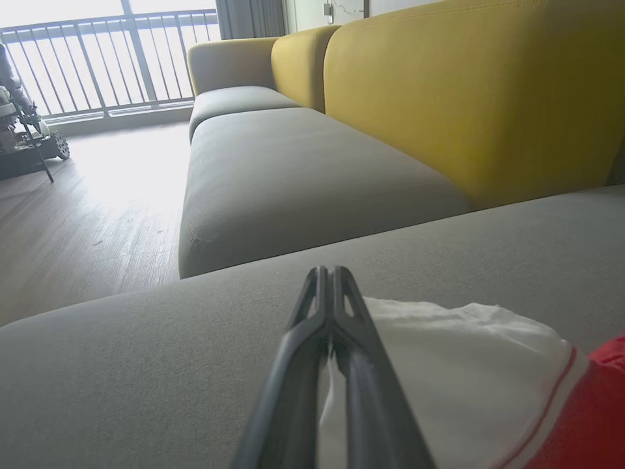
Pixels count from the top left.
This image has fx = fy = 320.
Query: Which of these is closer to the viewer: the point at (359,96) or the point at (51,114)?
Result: the point at (359,96)
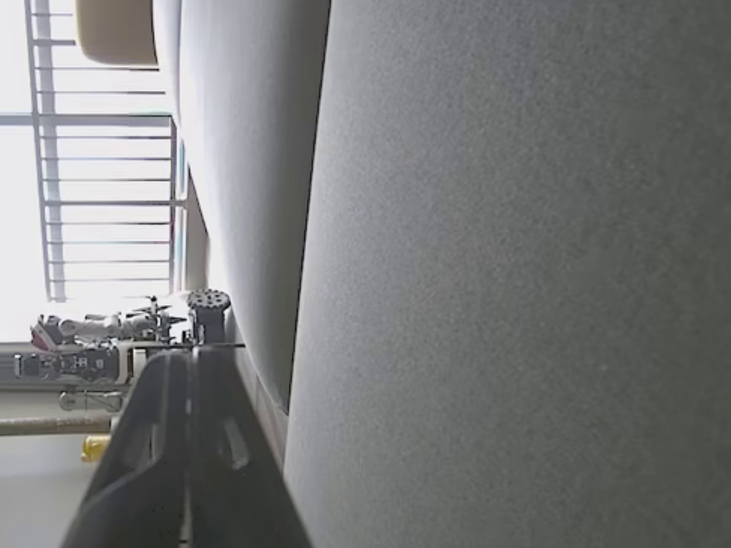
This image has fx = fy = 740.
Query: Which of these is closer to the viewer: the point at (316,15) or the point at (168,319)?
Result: the point at (316,15)
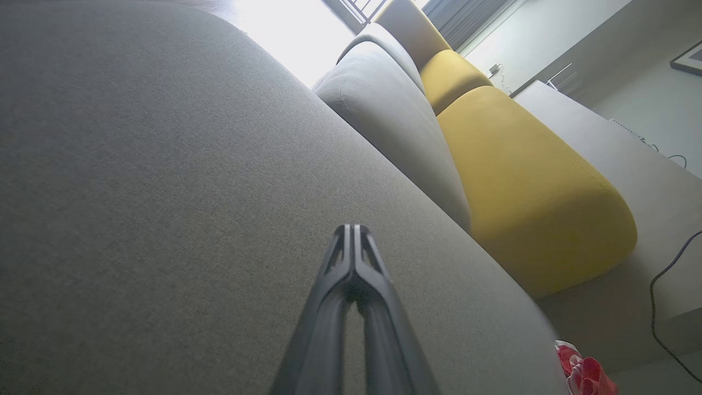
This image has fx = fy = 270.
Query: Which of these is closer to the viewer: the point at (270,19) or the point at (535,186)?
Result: the point at (535,186)
